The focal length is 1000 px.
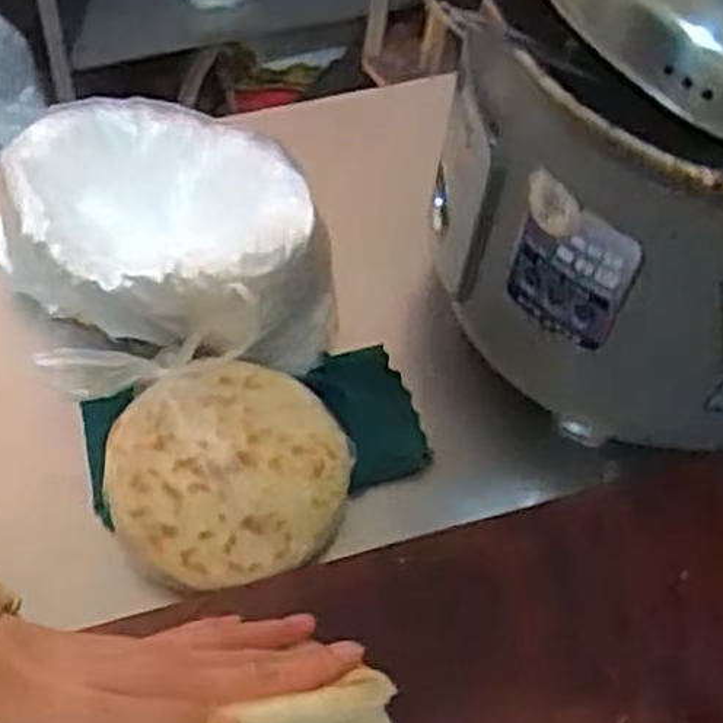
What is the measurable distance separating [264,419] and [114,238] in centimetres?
14.8

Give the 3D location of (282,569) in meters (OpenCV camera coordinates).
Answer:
(-0.041, 0.107, 0.508)

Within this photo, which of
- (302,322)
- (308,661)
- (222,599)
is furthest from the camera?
(302,322)

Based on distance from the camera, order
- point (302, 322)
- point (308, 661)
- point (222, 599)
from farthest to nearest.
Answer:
point (302, 322) → point (222, 599) → point (308, 661)

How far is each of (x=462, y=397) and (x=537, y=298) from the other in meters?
0.119

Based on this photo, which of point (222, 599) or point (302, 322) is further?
point (302, 322)

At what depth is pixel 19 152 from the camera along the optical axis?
0.555 meters

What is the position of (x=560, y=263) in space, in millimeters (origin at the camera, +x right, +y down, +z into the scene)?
(87, -42, 472)

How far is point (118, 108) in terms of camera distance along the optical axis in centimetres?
57.4

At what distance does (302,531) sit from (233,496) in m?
0.040

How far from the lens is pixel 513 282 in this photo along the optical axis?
50.6cm

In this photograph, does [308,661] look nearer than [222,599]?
Yes

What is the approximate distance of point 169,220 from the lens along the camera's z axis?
587 mm

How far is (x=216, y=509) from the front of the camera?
50.7cm

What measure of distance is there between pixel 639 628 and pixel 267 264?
0.257 metres

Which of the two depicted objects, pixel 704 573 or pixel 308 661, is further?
pixel 704 573

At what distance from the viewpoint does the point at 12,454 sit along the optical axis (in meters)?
0.715

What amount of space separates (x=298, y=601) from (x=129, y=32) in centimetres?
91.1

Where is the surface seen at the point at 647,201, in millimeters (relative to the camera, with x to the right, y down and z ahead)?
(111, -61, 425)

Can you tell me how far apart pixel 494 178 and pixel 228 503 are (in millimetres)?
204

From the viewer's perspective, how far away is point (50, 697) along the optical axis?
13.48 inches

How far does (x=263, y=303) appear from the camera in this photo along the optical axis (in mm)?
532

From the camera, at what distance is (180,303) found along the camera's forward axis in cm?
51.9
